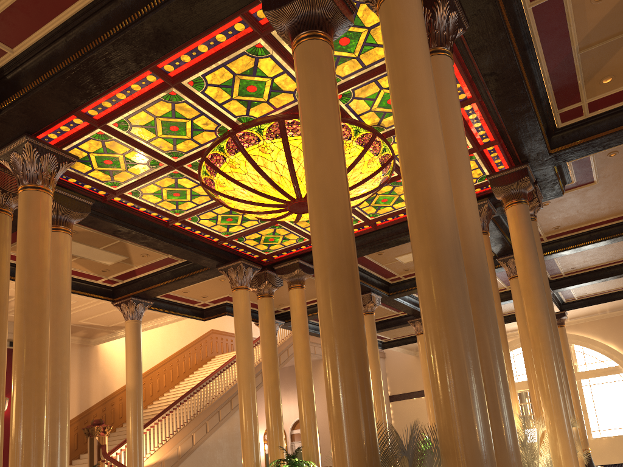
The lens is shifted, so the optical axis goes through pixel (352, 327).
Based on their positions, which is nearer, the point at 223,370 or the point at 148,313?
the point at 148,313

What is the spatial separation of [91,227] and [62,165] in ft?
7.11

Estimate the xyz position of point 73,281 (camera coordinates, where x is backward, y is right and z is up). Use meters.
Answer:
(-11.37, -6.03, 0.99)

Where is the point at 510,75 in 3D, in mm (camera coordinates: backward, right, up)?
(-6103, 1771, 2916)

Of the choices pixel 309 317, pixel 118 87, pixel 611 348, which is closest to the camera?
pixel 118 87

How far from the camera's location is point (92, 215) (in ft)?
26.8

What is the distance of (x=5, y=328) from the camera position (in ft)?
21.1

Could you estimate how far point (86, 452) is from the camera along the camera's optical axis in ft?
52.6

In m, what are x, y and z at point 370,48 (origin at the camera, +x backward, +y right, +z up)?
(-5.82, 0.15, 3.07)

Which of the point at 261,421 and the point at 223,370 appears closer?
the point at 223,370

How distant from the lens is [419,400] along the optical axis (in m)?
26.6

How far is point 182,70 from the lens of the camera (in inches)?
228

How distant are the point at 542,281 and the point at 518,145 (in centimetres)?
205

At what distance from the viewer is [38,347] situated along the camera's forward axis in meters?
5.85

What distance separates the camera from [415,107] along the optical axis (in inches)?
153

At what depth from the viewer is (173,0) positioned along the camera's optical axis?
460cm

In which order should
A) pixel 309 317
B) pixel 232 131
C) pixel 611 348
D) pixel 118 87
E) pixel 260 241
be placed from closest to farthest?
pixel 118 87
pixel 232 131
pixel 260 241
pixel 309 317
pixel 611 348

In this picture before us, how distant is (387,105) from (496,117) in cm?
161

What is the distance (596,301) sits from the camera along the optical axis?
19.1 meters

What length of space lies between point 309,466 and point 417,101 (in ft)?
23.4

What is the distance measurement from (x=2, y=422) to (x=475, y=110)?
706 cm

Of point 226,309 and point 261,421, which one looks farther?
point 261,421

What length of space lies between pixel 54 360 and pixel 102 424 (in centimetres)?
599
